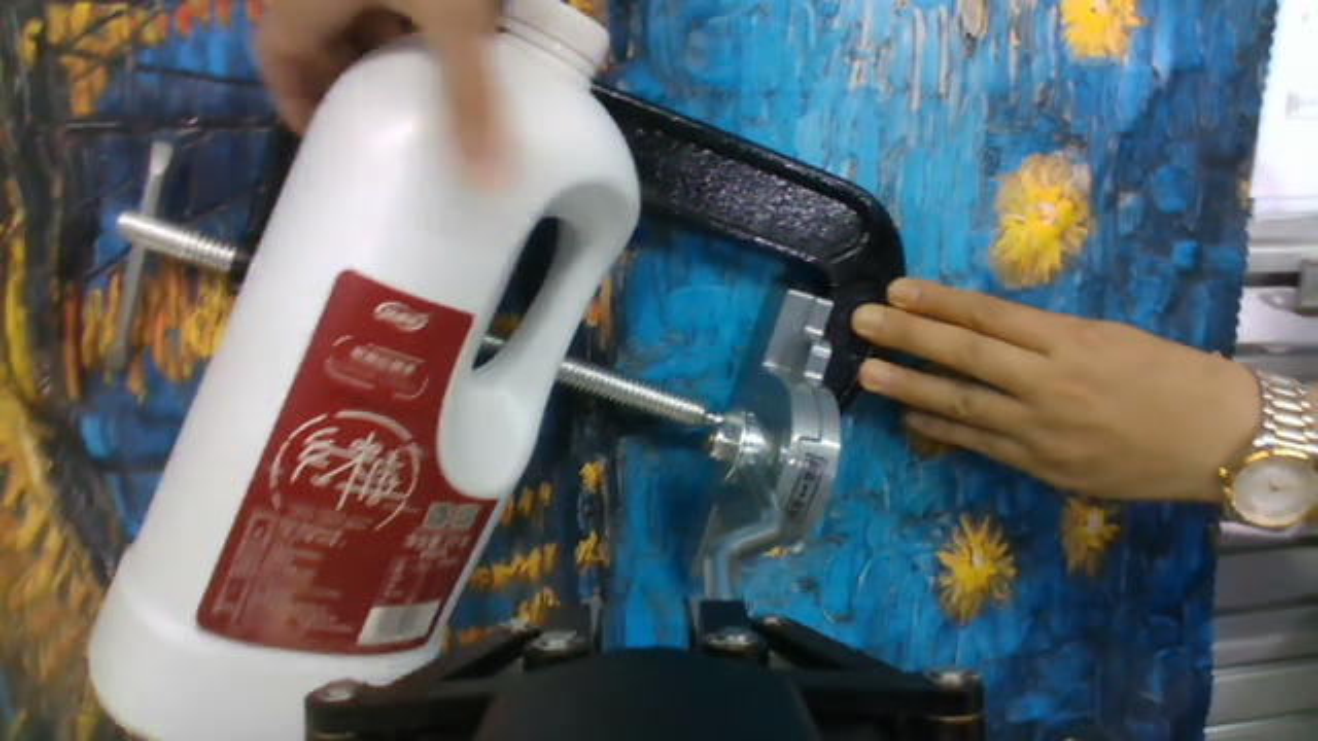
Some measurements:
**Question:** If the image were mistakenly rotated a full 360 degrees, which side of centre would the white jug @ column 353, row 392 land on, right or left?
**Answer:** Left.

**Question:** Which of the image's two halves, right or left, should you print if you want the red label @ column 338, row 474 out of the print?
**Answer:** Right.

